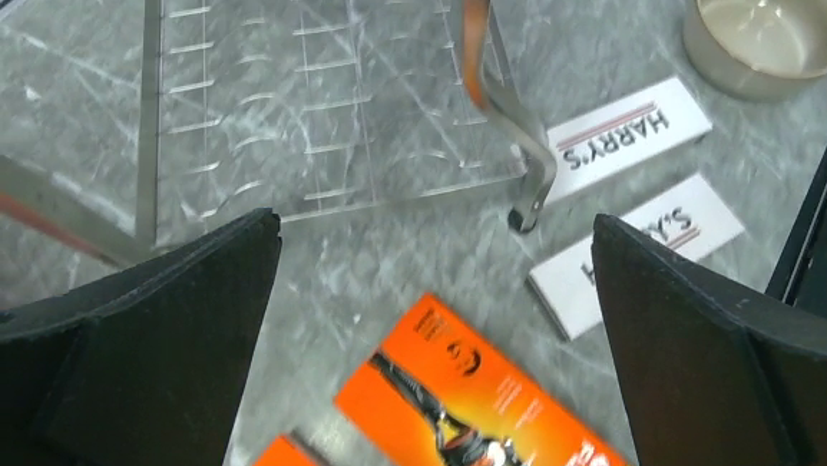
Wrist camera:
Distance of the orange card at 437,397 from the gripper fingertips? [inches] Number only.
10.8

